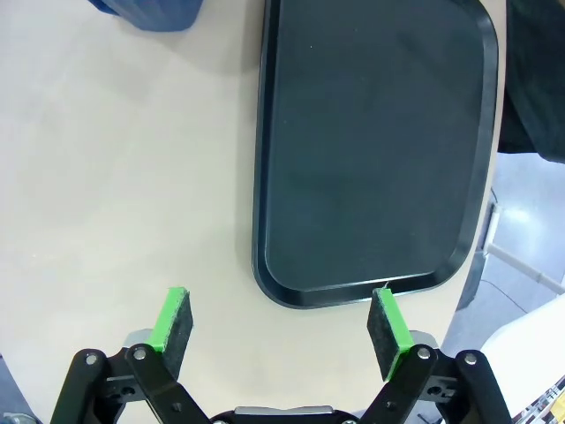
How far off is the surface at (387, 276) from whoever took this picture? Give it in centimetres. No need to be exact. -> approximately 34 cm
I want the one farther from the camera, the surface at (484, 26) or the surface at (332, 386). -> the surface at (332, 386)
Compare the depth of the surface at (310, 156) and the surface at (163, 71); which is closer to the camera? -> the surface at (163, 71)
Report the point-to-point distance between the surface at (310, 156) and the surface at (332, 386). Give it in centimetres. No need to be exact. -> approximately 31 cm
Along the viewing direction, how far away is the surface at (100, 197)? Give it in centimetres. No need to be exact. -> approximately 23 cm
